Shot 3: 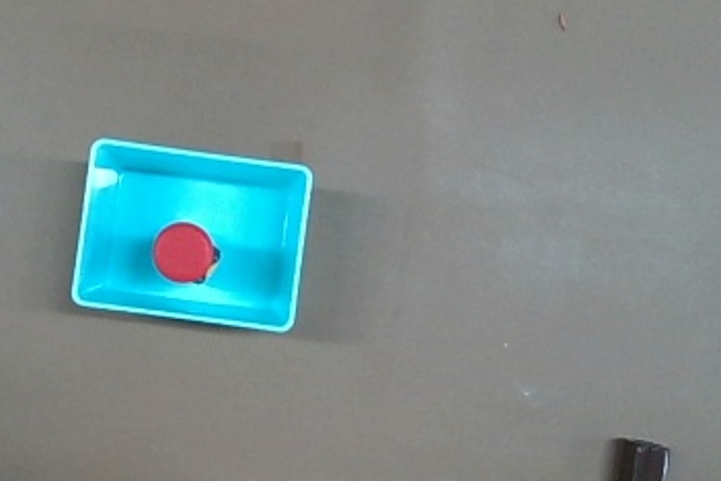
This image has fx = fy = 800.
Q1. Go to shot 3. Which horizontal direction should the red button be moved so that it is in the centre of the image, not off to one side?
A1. right

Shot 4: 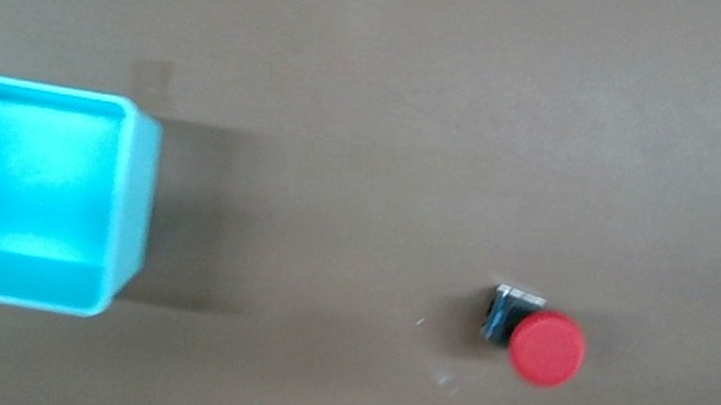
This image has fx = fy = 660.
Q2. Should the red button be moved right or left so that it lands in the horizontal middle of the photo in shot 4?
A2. left

